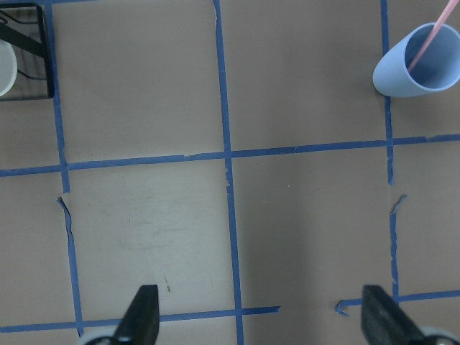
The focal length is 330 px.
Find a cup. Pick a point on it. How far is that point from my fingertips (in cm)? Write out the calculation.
Where the fingertips would meet: at (257, 293), depth ≈ 16.0 cm
Cup: at (417, 65), depth ≈ 46.4 cm
Forward = object depth − fingertip depth = 46.4 − 16.0 = 30.4 cm
Right of the fingertips ≈ 24.6 cm
Down from the fingertips ≈ -20.9 cm
Total distance = √(forward² + right² + down²) = √(30.4² + 24.6² + (-20.9)²) = 44.3 cm
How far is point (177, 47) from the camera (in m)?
0.480
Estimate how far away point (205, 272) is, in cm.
50.2
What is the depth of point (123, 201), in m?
0.493
